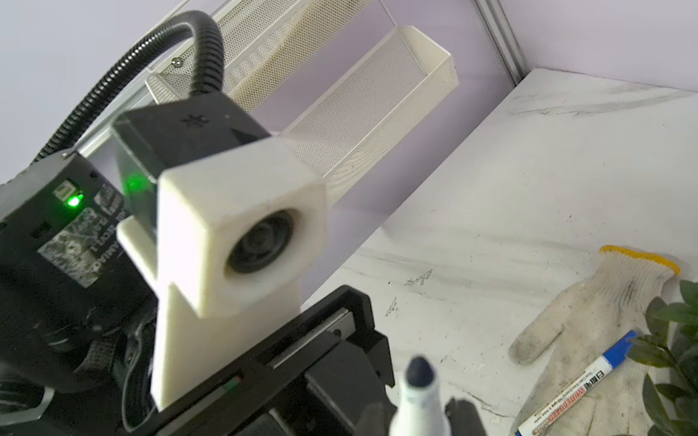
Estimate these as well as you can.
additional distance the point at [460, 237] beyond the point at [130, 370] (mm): 391
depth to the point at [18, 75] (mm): 567
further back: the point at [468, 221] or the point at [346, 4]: point at [468, 221]
